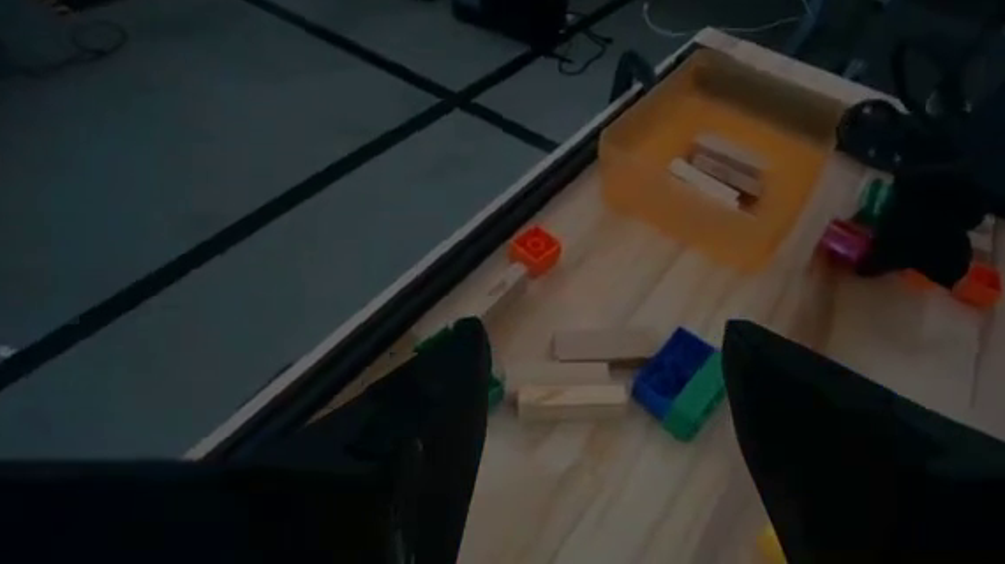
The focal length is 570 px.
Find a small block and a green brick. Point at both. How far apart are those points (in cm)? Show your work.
Small block: pixel (561, 402), depth: about 38.2 cm
Green brick: pixel (697, 399), depth: about 38.1 cm
Gap across the image: about 9.1 cm
Depth gap = 38.2 - 38.1 = 0.1 cm
Straight-line distance = sqrt(gap across the image^2 + depth gap^2) = sqrt(9.1^2 + 0.1^2) = 9.1 cm
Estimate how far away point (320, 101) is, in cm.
201.8
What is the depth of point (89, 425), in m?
1.169
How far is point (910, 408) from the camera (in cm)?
7.2
